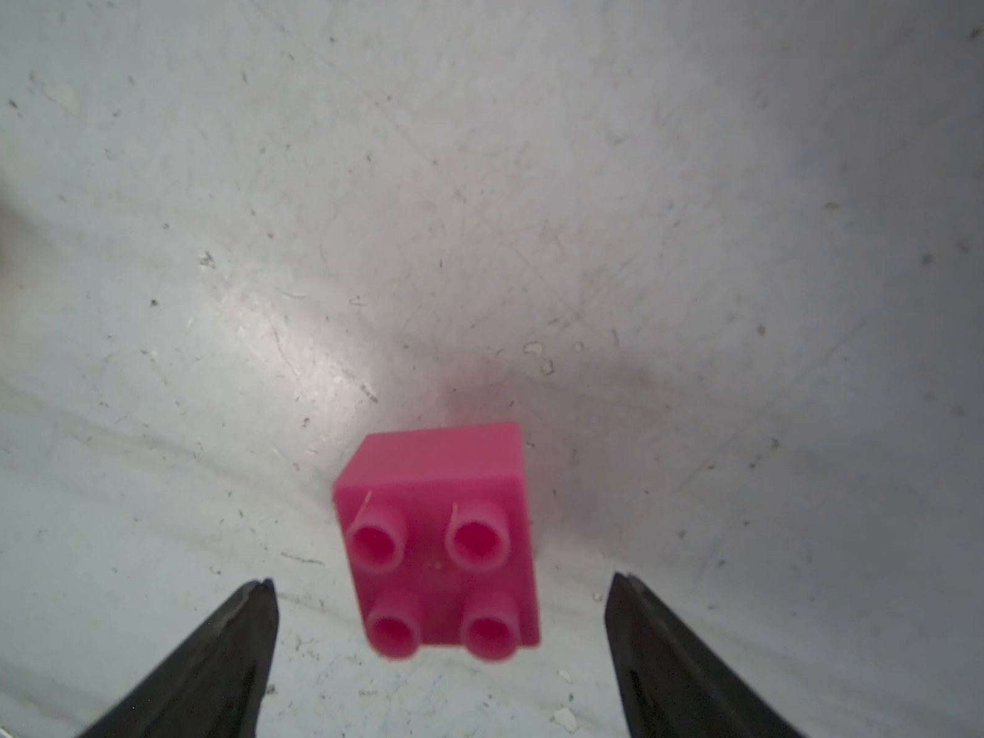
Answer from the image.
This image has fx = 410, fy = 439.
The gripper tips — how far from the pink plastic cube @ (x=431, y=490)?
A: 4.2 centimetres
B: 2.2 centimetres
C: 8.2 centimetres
A: 4.2 centimetres
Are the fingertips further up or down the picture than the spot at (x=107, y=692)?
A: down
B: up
B: up
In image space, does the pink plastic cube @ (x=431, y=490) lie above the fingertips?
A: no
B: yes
B: yes
